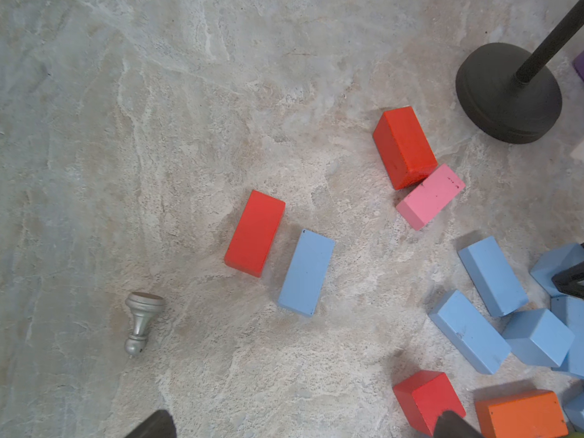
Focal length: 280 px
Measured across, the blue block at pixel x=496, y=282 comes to 3.1 centimetres.
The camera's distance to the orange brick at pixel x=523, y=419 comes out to 20.1 centimetres.
